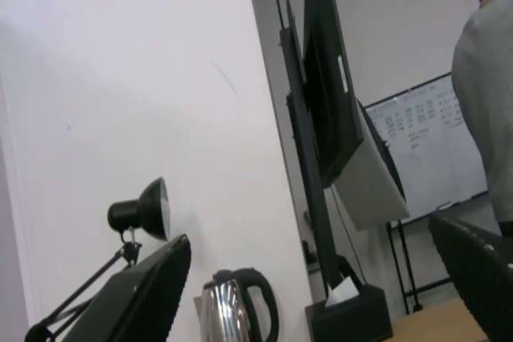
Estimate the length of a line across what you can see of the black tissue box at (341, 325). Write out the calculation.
Real span ≈ 20.7 cm
Edge pixels: (310, 337), (387, 308)
Span in the image = √((387 - 310)² + (337 - 308)²) = 82 px
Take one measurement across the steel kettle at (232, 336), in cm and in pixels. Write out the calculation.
Real span ≈ 19.5 cm
Edge pixels: (202, 339), (277, 332)
Span in the image = √((277 - 202)² + (339 - 332)²) = 75 px
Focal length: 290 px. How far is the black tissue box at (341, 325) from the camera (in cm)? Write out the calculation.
Depth = focal length · real span / span in the image = 290 · 20.7 / 82 = 73.2 cm
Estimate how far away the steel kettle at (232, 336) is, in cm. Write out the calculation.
Depth = focal length · real span / span in the image = 290 · 19.5 / 75 = 75.4 cm
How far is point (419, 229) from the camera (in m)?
3.104
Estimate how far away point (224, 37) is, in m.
0.881
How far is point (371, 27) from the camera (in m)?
3.051
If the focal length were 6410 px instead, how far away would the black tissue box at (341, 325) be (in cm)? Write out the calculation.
Depth = focal length · real span / span in the image = 6410 · 20.7 / 82 = 1618.1 cm
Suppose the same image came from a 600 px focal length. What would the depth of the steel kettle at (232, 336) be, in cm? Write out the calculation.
Depth = focal length · real span / span in the image = 600 · 19.5 / 75 = 156.0 cm
